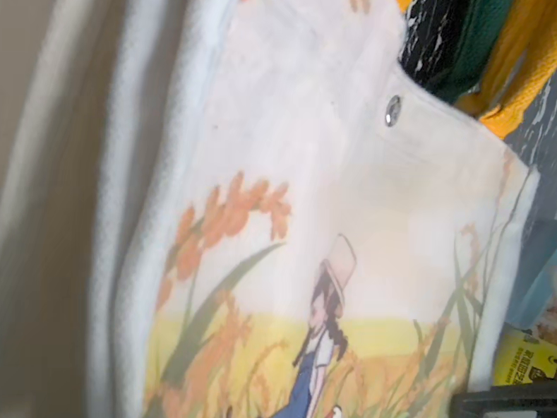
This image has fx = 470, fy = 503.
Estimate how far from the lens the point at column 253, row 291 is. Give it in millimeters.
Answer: 151 millimetres
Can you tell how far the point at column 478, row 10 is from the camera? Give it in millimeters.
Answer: 284 millimetres
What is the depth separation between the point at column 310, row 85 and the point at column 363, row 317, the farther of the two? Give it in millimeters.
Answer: 99 millimetres
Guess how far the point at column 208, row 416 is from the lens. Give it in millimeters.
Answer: 145 millimetres
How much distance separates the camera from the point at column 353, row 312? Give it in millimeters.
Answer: 229 millimetres
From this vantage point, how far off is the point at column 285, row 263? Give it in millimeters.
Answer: 163 millimetres
